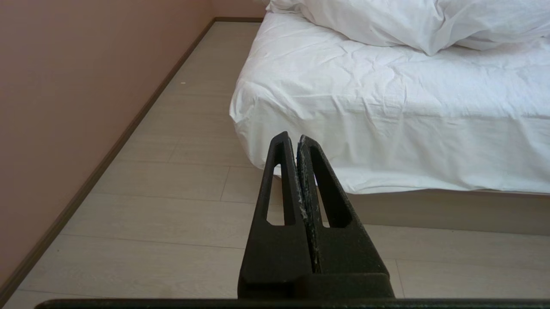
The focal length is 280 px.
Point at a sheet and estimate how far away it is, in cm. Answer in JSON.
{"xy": [423, 121], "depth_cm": 63.7}
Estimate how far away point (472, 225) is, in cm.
97.0
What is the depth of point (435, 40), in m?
0.713
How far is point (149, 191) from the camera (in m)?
1.138
